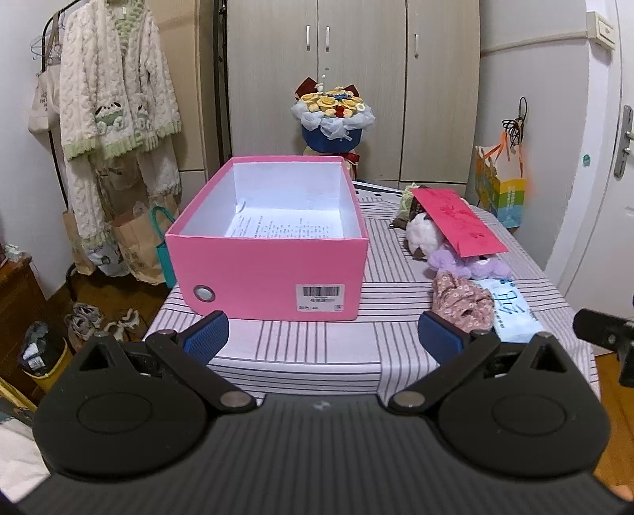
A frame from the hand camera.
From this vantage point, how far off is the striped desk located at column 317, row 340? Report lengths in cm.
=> About 30.3 cm
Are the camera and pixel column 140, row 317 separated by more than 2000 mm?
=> No
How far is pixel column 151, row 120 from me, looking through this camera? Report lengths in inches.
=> About 38.2 in
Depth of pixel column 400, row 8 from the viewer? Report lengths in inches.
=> About 33.4 in
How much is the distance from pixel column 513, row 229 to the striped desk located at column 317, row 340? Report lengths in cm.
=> About 90.5 cm
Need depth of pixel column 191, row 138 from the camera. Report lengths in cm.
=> About 118.9 cm
